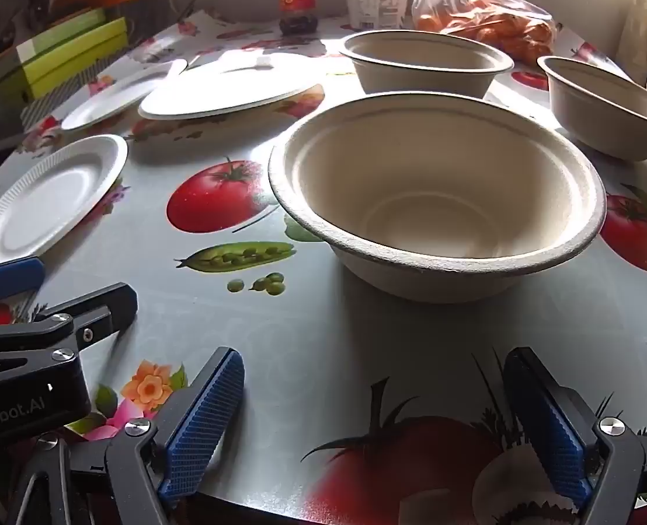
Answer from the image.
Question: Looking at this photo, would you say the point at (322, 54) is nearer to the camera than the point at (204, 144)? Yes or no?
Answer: no

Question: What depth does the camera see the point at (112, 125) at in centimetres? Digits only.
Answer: 31.8

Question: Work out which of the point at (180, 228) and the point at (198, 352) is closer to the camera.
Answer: point at (198, 352)

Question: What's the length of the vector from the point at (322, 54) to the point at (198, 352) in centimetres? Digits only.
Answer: 38.9

